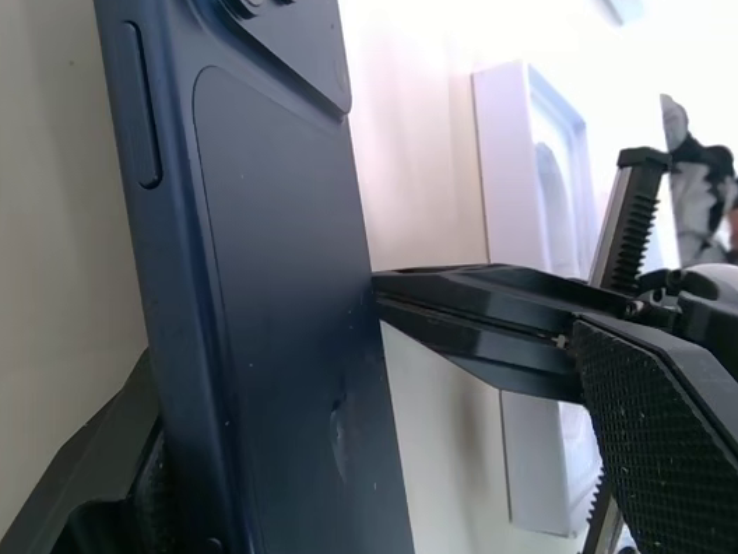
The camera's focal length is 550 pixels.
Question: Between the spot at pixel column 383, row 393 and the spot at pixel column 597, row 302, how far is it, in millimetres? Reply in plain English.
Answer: As the crow flies, the spot at pixel column 597, row 302 to the spot at pixel column 383, row 393 is 61 mm.

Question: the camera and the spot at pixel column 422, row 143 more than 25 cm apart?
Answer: No.

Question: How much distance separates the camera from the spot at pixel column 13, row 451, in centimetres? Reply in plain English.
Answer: In camera coordinates, the spot at pixel column 13, row 451 has a depth of 7.2 cm.

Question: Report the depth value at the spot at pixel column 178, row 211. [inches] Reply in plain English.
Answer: In camera coordinates, the spot at pixel column 178, row 211 has a depth of 2.5 in.

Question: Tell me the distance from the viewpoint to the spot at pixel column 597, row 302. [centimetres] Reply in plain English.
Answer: Along the camera's viewing axis, the spot at pixel column 597, row 302 is 14.0 cm out.

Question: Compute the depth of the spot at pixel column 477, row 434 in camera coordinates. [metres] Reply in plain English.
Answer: The spot at pixel column 477, row 434 lies at roughly 0.191 m from the camera.

